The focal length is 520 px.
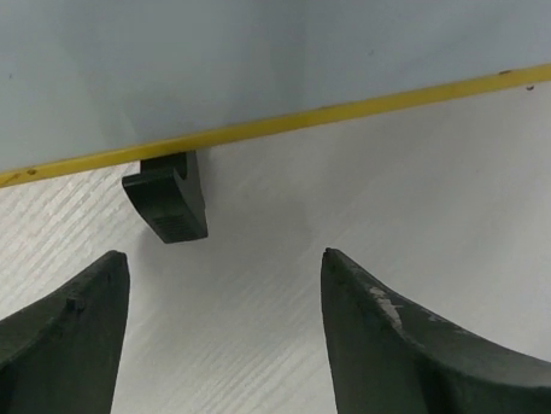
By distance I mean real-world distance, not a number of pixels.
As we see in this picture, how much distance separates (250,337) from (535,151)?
4.10 inches

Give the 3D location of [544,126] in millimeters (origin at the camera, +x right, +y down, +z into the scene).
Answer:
(79, -24, 161)

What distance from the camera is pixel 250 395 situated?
17.0cm

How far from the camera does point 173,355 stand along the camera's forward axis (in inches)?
6.56

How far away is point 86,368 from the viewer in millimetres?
101

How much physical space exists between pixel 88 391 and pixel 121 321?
0.102ft

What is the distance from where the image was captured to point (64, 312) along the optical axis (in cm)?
9.8

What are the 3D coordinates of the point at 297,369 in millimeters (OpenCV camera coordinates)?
(6, 52, 170)

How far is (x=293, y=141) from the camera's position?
0.158 metres

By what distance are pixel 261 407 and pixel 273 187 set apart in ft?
0.238

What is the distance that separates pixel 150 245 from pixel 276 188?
43 millimetres

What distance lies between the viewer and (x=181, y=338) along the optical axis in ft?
0.544

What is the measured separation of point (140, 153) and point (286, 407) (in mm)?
96

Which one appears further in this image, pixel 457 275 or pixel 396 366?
pixel 457 275

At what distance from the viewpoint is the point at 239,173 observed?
0.519 feet

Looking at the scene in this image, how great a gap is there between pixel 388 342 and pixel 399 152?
0.261ft

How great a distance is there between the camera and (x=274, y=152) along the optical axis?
0.158m

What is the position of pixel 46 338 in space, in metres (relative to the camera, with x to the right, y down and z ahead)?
(-0.039, 0.022, 0.084)

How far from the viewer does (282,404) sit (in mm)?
171

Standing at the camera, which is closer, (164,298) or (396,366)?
(396,366)

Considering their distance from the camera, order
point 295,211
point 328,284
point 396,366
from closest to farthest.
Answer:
point 396,366 → point 328,284 → point 295,211

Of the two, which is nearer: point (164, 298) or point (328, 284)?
point (328, 284)

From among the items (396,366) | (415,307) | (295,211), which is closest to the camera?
(396,366)
